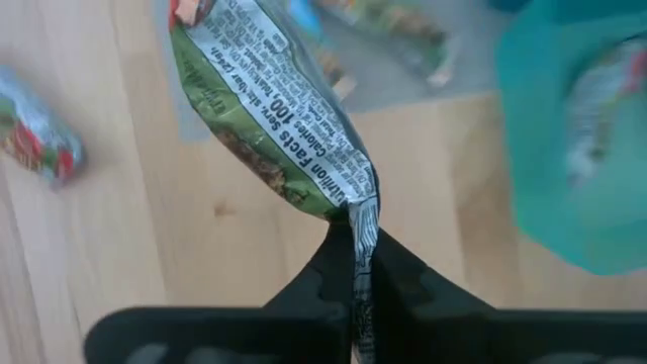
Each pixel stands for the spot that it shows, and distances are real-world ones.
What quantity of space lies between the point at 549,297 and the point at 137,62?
38.2 cm

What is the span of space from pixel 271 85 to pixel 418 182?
0.200m

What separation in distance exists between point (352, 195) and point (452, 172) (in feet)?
0.664

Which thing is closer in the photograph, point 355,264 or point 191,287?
point 355,264

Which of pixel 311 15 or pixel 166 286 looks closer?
pixel 311 15

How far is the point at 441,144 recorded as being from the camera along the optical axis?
0.869ft

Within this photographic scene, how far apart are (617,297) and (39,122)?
47.3cm

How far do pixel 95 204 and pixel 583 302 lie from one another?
40.8 cm

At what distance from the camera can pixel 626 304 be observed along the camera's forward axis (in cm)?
28.6

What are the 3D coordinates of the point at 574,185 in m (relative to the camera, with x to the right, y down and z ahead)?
(0.197, 0.004, 0.255)

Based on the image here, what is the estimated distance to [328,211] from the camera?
0.092 m

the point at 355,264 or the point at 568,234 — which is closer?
the point at 355,264

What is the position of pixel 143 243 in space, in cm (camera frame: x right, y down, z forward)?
(-13.7, 4.8, 25.0)

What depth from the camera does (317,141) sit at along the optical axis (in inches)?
3.53

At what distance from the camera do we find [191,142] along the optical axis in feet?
0.816

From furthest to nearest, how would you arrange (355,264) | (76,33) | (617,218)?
(617,218) > (76,33) > (355,264)

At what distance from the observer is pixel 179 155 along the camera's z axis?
248 mm

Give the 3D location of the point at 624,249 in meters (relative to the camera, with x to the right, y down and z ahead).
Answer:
(0.211, 0.048, 0.230)

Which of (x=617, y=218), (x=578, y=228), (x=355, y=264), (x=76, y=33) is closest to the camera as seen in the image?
(x=355, y=264)

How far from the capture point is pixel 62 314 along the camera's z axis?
0.248 meters

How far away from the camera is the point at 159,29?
9.49 inches

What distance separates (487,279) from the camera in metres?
0.275

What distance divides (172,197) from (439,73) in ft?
0.722
